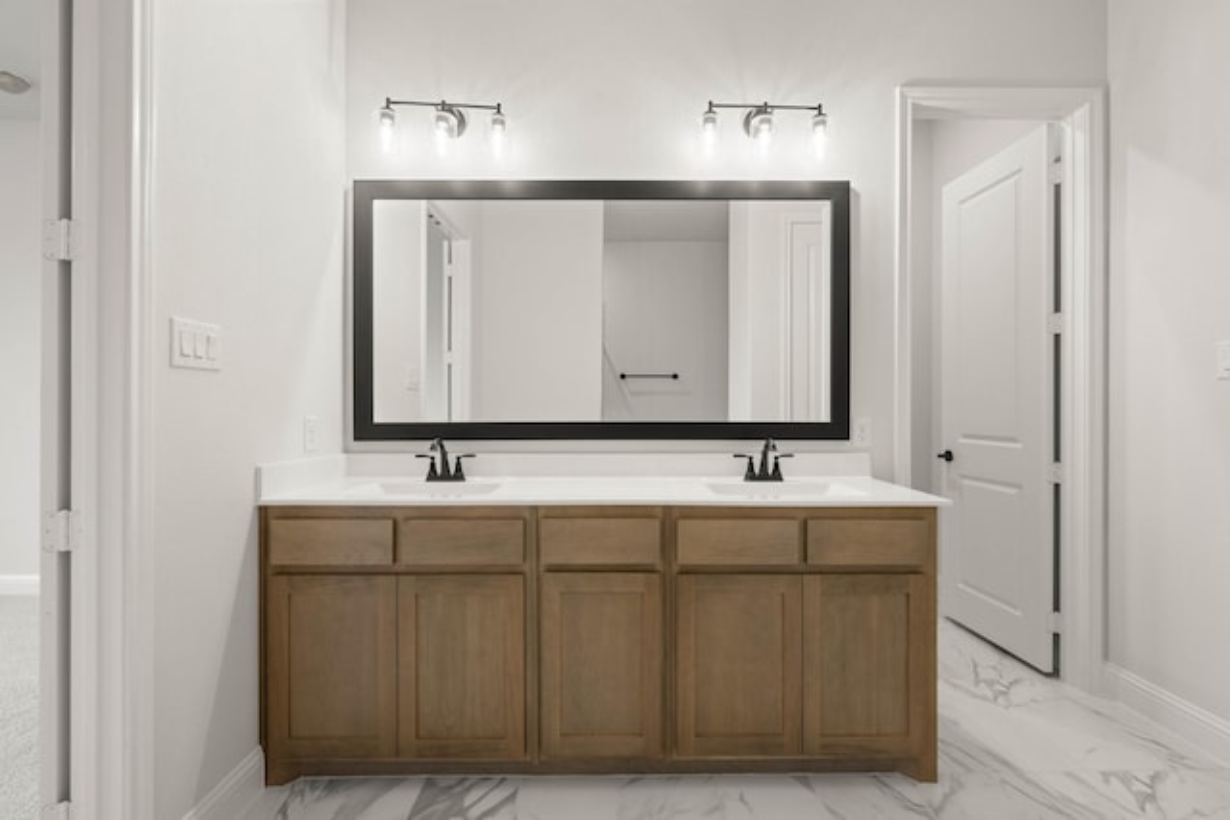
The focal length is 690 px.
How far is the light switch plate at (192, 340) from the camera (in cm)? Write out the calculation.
Edge pixels: (196, 320), (196, 369)
True size ≈ 12.2 cm
Apparent size = 369 - 320 = 49 px
Depth = focal length × true size / apparent size = 690 × 12.2 / 49 = 171.8 cm
